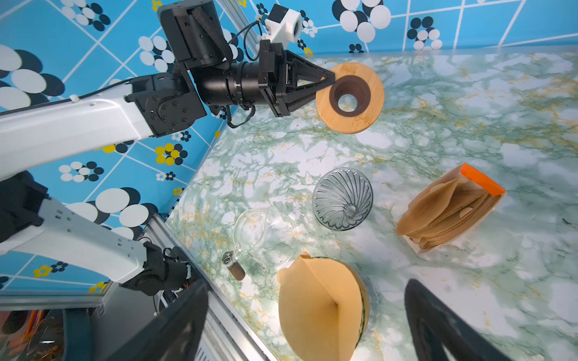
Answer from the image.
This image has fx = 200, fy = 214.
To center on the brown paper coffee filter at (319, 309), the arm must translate right.
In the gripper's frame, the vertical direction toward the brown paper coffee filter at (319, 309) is down.
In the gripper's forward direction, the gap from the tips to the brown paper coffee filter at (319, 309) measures 93 millimetres.
